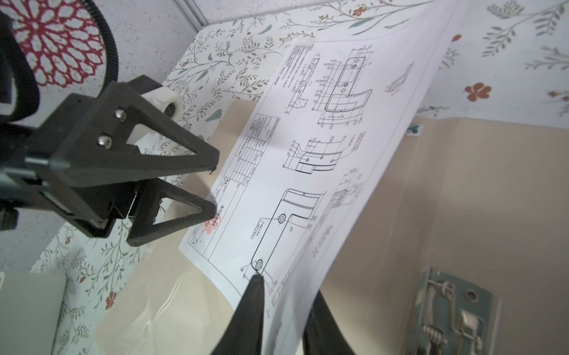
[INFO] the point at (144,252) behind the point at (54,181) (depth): 129 mm
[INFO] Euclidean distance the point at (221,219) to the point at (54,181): 126 mm
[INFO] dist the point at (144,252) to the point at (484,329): 307 mm
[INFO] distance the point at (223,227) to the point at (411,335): 168 mm
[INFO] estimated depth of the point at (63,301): 266 mm
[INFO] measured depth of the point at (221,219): 211 mm
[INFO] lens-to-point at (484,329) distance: 107 mm
